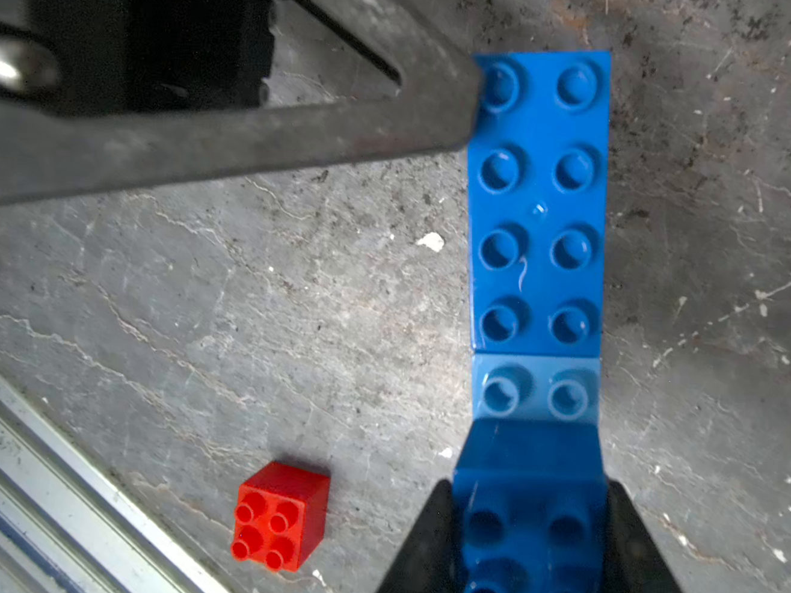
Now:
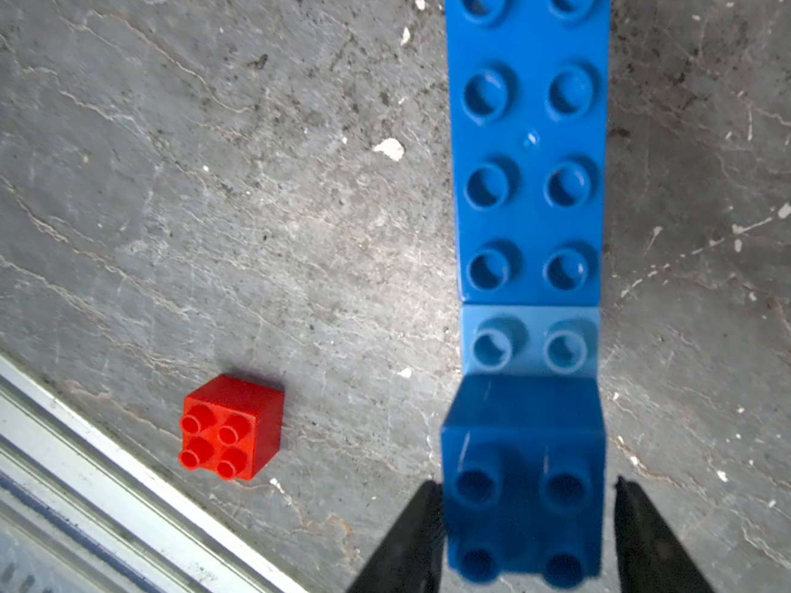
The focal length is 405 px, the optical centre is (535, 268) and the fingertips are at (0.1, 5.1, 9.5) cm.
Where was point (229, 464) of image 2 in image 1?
[277, 554]
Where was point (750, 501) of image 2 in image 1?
out of view
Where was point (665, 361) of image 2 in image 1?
[704, 430]
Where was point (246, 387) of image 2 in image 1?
[296, 472]
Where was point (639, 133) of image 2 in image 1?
[656, 213]
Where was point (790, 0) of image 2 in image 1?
[781, 91]
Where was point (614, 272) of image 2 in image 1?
[644, 343]
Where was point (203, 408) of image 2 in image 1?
[255, 495]
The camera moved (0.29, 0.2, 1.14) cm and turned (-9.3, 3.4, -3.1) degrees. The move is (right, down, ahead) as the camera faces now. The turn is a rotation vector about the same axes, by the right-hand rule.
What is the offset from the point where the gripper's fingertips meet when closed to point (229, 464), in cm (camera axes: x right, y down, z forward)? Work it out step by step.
Same point in image 1: (277, 554)
Lens distortion: small
Without the rotation = (277, 554) rotated by (9.3, -3.4, 3.1) degrees = (255, 460)
Shift in x = 255 − 229 = 26 px
Pixels from centre = 255 − 535 = -280 px
Depth = (focal length × move right − pixels from centre × move ahead) / shift = (405 × 0.29 − (-280) × 1.14) / 26 = (117.45 − (-319.2)) / 26 = 436.65 / 26 = 16.8 cm
Right of the camera ≈ -12.7 cm
Down from the camera ≈ 7.6 cm
Offset = (right, down, depth) − fingertips = (-12.7, 7.6, 16.8) − (0.1, 5.1, 9.5) = (-12.8, 2.5, 7.3) cm
If I closed now, would that point be between the fingertips? no
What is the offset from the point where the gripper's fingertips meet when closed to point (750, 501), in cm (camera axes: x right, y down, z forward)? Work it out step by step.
Same point in image 1: out of view, so can't triangulate
Estimated depth ≈ 18.8 cm
Right of the camera ≈ 10.1 cm
Down from the camera ≈ 10.1 cm
Offset = (right, down, depth) − fingertips = (10.1, 10.1, 18.8) − (0.1, 5.1, 9.5) = (10.0, 5.0, 9.3) cm
If I closed now, would that point be between the fingertips? no
